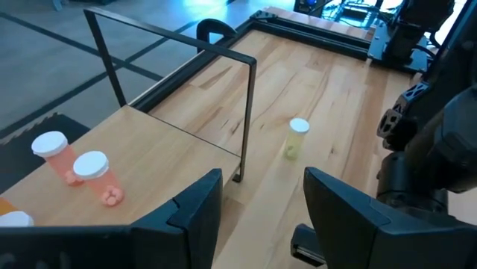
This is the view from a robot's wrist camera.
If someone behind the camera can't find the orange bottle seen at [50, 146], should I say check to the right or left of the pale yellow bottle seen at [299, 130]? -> left
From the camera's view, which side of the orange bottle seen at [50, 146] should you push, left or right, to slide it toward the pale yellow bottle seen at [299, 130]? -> left
